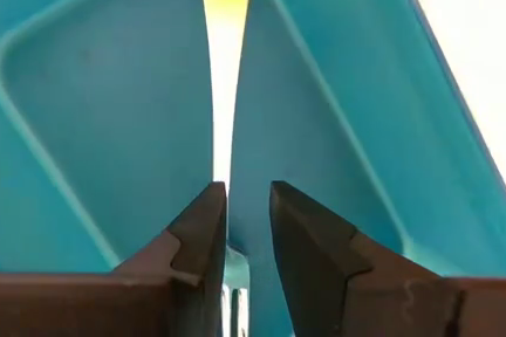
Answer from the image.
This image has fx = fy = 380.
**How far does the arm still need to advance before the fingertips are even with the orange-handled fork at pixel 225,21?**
approx. 0.007 metres

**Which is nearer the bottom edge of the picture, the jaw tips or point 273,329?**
point 273,329

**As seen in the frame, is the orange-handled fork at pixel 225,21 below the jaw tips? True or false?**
false

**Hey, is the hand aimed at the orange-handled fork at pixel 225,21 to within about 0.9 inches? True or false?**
false

